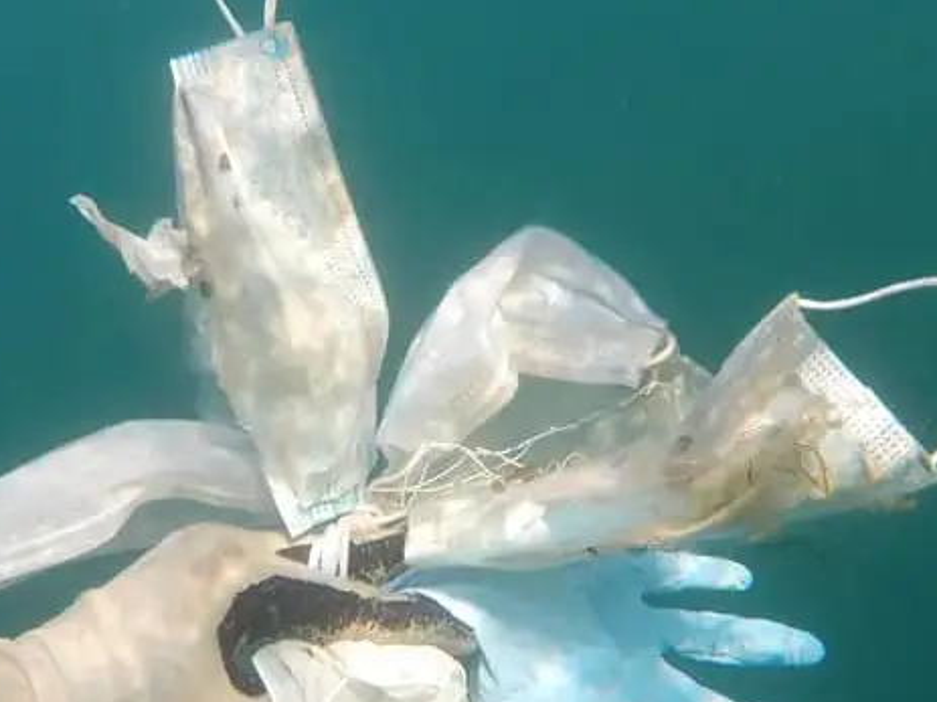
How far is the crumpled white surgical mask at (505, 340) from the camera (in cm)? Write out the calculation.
Endpoints: (377, 432), (671, 333)
Actual size ≈ 11.0 cm
Size in the image = sqrt((671 - 377)^2 + (432 - 333)^2) = 310 px
Focal length ≈ 1610 px
Depth = focal length * actual size / size in the image = 1610 * 11.0 / 310 = 57.1 cm
